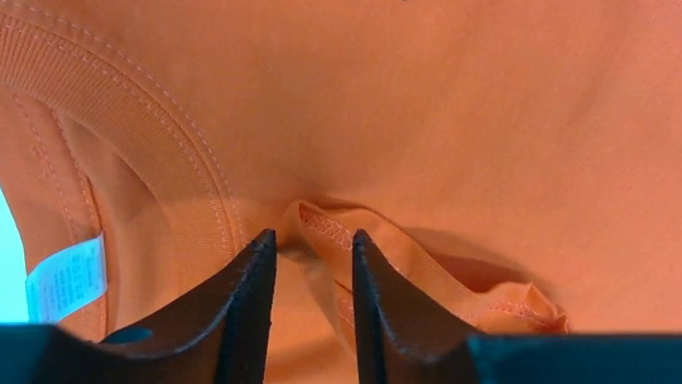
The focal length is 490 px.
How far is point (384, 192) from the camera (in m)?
0.165
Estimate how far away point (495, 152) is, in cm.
15.8
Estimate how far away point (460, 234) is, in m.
0.176
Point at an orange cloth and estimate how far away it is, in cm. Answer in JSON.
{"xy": [475, 70], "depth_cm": 14.3}
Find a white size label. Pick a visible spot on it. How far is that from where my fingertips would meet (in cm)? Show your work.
Where the fingertips would meet: pixel (309, 263), depth ≈ 14.8 cm
White size label: pixel (68, 279), depth ≈ 15.9 cm
Forward = object depth − fingertip depth = 15.9 − 14.8 = 1.1 cm
Right of the fingertips ≈ -7.9 cm
Down from the fingertips ≈ 0.7 cm
Total distance = √(forward² + right² + down²) = √(1.1² + (-7.9)² + 0.7²) = 8.0 cm
